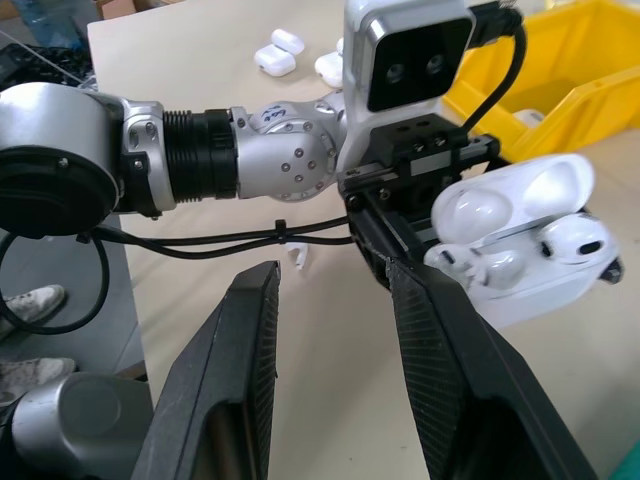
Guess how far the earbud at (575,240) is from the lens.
105 millimeters

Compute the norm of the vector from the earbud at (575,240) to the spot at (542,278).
14 millimeters

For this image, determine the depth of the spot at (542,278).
113 millimeters

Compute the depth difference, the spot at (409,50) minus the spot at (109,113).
-64 millimeters

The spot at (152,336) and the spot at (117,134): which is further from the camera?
the spot at (152,336)

